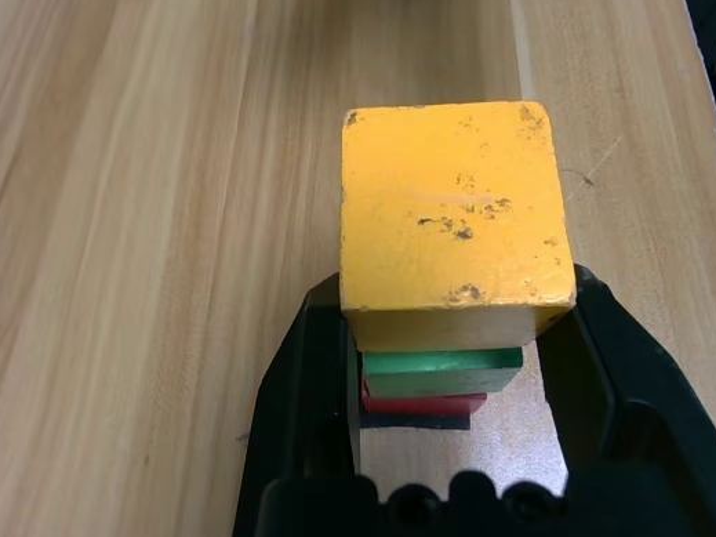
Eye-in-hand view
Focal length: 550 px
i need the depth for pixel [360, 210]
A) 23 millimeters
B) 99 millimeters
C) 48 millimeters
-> B
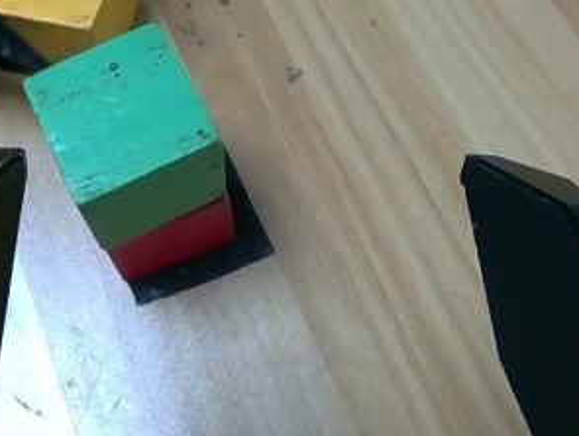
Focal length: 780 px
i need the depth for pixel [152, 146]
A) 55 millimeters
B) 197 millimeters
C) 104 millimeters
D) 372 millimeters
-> B
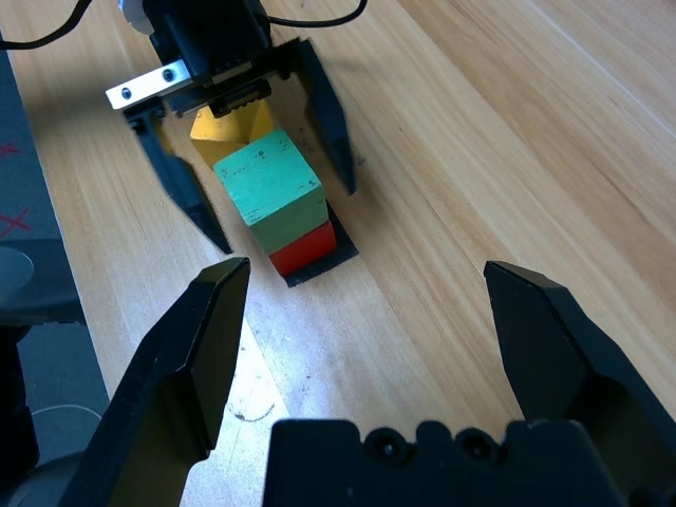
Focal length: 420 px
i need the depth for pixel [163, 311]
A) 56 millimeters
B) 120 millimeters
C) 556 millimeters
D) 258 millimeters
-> D
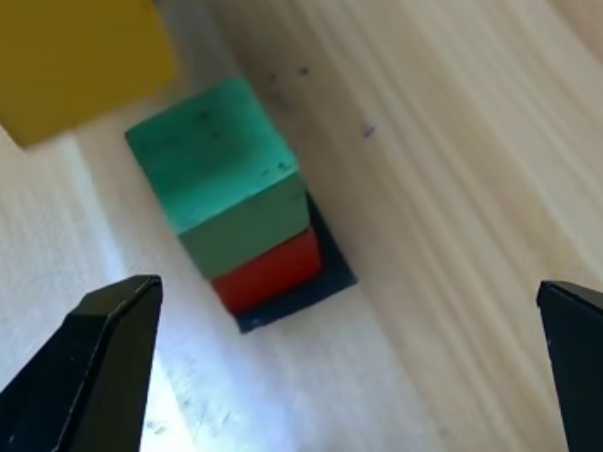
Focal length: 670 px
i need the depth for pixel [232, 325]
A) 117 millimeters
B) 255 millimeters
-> B
